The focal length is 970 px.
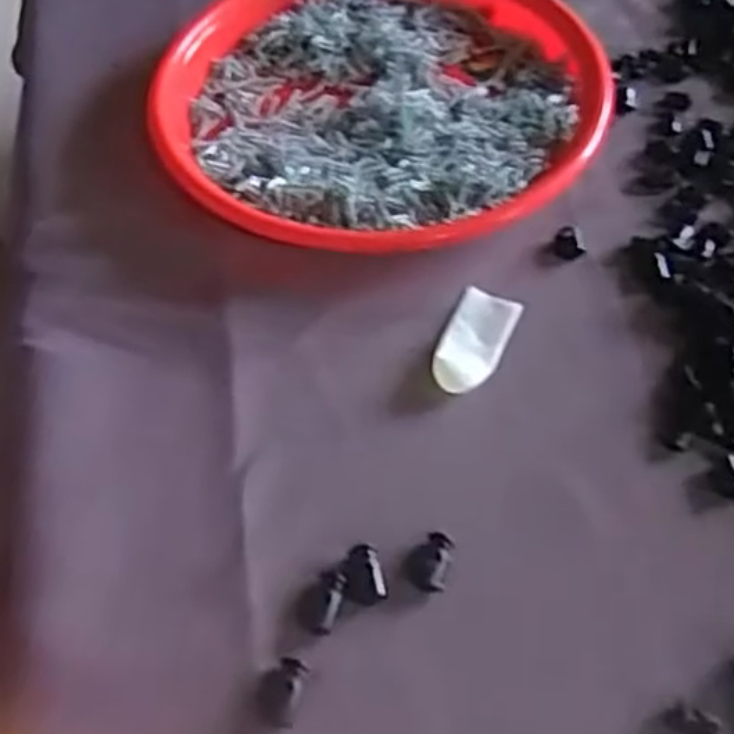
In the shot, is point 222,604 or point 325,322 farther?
point 325,322

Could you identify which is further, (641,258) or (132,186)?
(132,186)

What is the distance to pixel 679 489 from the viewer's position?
393mm

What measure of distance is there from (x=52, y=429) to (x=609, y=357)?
0.241 meters

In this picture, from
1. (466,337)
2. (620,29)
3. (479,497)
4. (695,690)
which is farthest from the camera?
(620,29)

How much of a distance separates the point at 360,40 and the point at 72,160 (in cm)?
17.5

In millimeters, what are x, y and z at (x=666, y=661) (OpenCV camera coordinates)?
(102, 98, 355)

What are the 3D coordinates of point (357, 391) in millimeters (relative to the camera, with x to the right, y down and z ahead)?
(-4, 9, 428)

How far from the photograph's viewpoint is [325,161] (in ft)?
1.594

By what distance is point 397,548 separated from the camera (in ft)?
1.256

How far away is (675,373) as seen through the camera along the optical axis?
0.416 meters

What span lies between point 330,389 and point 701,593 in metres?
0.164

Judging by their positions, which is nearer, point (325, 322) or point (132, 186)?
point (325, 322)

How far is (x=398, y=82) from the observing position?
0.518 m

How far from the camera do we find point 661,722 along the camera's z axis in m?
0.345

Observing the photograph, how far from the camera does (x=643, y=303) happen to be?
1.448 ft

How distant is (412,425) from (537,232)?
117 millimetres

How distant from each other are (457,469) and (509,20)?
0.287 metres

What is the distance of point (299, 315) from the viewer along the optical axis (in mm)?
449

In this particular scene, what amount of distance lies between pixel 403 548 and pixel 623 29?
34.8 cm

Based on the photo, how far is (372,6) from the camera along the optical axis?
560 millimetres

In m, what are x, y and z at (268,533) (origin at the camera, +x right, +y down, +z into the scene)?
(-0.038, 0.062, 0.388)

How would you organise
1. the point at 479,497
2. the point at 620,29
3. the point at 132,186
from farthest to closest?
the point at 620,29, the point at 132,186, the point at 479,497
